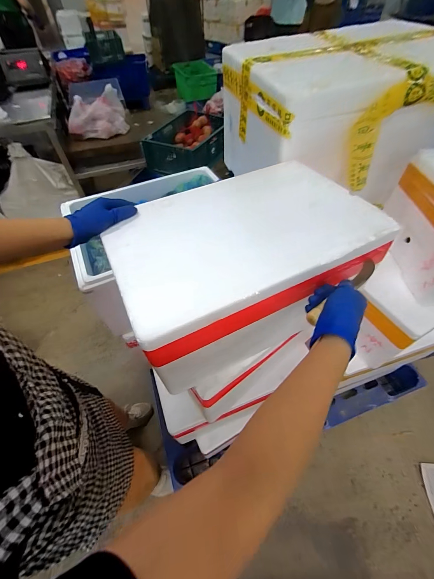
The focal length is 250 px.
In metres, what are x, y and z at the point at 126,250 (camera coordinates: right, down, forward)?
(-0.148, -0.064, 0.413)

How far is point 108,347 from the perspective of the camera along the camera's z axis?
1.452 m

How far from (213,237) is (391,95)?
19.97 inches

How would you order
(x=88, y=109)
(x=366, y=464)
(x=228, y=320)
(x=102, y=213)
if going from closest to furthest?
1. (x=228, y=320)
2. (x=102, y=213)
3. (x=366, y=464)
4. (x=88, y=109)

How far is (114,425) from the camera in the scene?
0.697 m

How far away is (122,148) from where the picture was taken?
172.1cm

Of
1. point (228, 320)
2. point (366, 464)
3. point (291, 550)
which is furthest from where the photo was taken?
point (366, 464)

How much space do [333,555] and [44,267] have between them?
220.4 centimetres

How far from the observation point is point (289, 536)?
3.190ft

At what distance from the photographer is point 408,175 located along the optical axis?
62.2cm

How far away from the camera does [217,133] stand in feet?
6.043

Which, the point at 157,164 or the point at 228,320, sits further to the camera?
the point at 157,164

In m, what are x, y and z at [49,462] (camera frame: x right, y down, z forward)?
(-0.136, 0.140, 0.206)

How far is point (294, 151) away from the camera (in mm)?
577

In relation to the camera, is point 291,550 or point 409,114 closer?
point 409,114

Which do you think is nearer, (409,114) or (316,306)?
(316,306)

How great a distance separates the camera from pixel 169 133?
199.7 centimetres

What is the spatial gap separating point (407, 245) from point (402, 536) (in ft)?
3.718

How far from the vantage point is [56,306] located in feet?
5.461

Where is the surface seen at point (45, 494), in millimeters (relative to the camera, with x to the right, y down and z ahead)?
(-124, 148, 182)

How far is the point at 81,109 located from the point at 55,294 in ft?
4.045

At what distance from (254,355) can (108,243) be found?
354mm

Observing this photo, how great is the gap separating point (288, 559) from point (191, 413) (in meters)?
0.784
